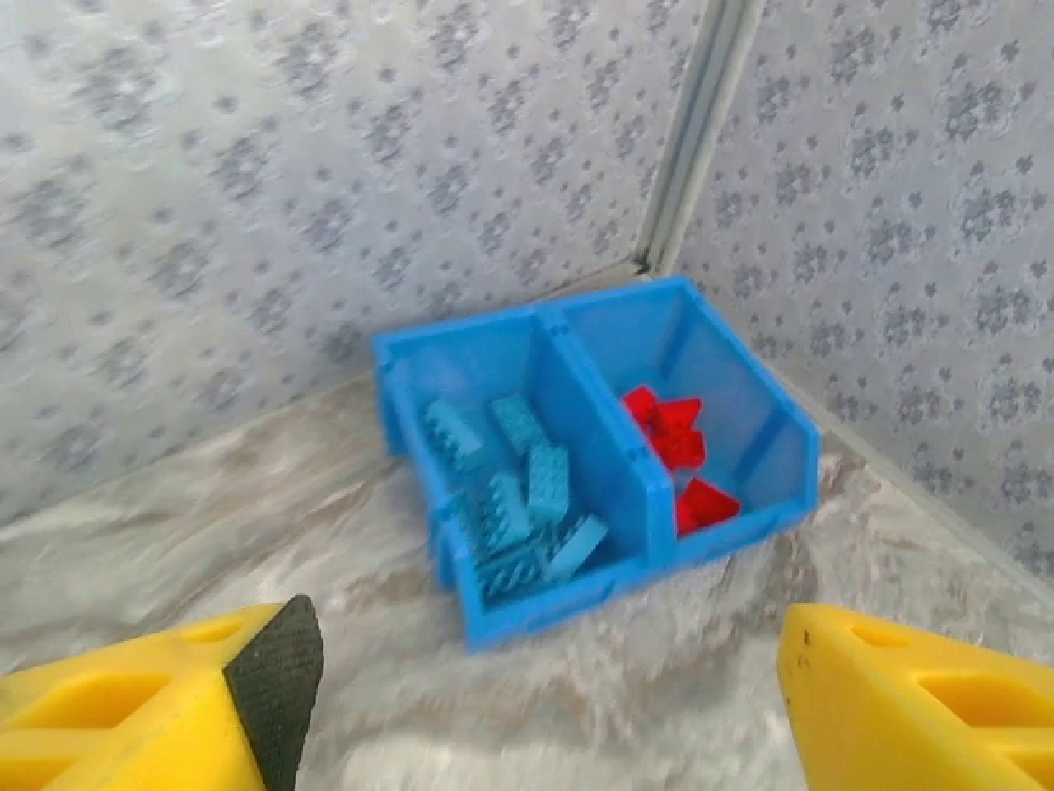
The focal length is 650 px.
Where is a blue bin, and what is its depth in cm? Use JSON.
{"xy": [572, 355], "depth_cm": 53.2}
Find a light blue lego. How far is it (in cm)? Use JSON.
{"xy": [452, 435], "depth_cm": 55.7}
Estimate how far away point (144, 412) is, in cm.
52.0
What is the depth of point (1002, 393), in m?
0.596
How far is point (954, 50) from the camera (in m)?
0.520
